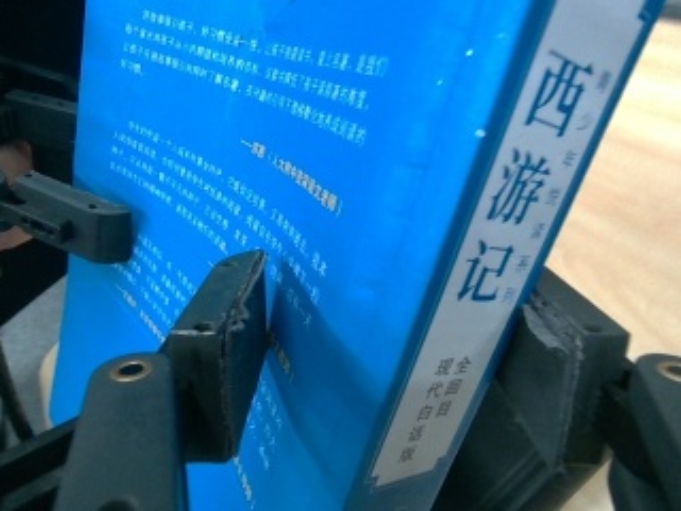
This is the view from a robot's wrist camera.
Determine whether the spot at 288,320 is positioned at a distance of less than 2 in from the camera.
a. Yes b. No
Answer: b.
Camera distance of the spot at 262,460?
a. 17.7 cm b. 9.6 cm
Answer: b.
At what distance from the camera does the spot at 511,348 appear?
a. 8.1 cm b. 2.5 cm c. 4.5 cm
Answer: a.
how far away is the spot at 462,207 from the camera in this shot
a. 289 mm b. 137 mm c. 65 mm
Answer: c.
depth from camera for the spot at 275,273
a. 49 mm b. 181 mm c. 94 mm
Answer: c.
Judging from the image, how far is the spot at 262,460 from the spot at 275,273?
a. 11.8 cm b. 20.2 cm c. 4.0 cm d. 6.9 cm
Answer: c.
